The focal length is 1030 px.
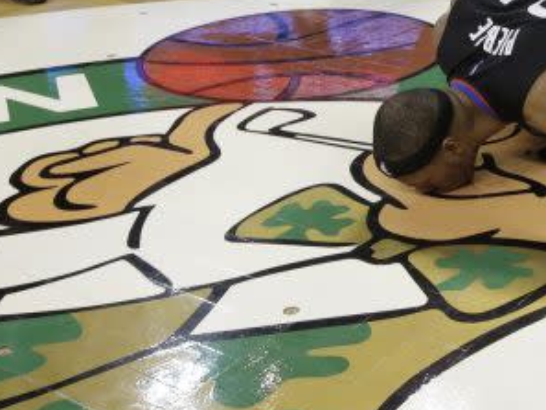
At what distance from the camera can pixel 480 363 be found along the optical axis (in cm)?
133

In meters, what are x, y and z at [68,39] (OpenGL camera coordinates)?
(-0.56, 0.46, -2.93)

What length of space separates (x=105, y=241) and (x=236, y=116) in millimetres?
613

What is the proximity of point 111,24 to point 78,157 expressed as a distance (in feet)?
3.34

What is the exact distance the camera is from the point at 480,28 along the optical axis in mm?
1784

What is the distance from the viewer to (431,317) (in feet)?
4.76

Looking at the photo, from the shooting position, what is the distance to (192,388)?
135 cm

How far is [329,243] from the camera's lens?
1.69 metres

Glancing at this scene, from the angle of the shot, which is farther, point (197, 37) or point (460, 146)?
point (197, 37)

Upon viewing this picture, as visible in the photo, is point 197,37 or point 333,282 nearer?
point 333,282

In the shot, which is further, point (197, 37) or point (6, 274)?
point (197, 37)

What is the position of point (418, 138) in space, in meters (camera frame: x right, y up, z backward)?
(0.23, 0.11, -1.64)

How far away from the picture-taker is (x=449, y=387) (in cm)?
129

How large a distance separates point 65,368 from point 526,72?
0.85m

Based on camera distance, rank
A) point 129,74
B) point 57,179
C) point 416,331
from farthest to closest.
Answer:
point 129,74
point 57,179
point 416,331

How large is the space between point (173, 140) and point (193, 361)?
0.84m

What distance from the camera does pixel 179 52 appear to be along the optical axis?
9.04 feet

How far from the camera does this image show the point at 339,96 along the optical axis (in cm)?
236

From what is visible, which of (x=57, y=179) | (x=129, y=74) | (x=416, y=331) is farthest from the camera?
(x=129, y=74)

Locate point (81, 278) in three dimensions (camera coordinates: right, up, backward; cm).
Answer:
(-30, -12, -165)

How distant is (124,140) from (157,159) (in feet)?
0.48

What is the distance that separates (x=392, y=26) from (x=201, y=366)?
5.47 feet

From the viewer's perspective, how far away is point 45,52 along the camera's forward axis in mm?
2819
